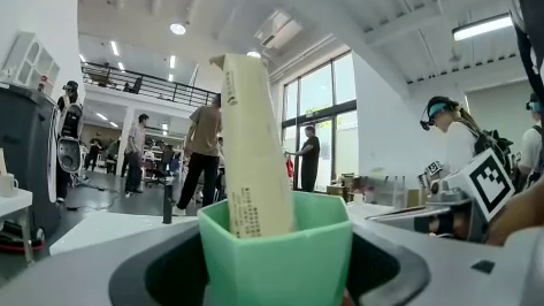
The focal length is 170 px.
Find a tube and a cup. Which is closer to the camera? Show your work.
Tube: at (255, 147), depth ~ 10.3 cm
Cup: at (276, 285), depth ~ 7.0 cm
Compare the depths: 7.0 < 10.3
Closer: cup
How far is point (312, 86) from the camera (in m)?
5.881
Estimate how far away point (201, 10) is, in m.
4.690
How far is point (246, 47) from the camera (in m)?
6.342
